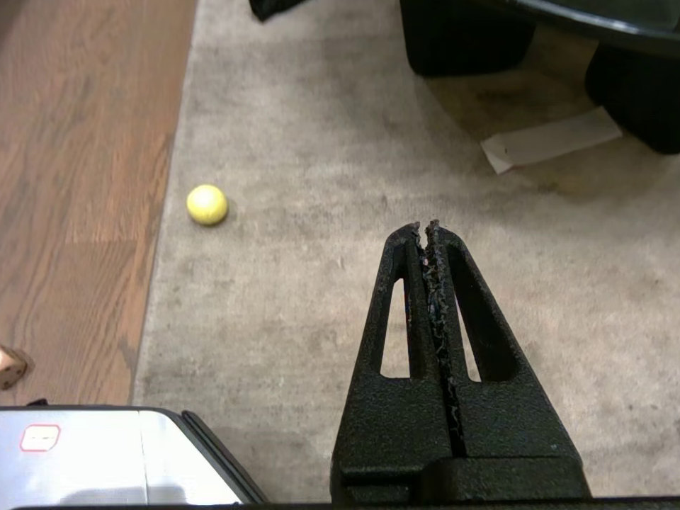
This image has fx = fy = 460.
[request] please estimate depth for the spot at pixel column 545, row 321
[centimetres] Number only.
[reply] 69
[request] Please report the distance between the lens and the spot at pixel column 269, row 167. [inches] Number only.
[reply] 34
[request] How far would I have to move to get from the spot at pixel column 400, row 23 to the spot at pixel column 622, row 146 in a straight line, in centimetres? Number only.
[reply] 54
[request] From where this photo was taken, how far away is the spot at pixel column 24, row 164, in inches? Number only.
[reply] 36
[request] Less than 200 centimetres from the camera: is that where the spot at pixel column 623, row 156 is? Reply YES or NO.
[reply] YES
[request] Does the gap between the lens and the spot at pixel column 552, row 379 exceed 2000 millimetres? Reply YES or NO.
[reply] NO
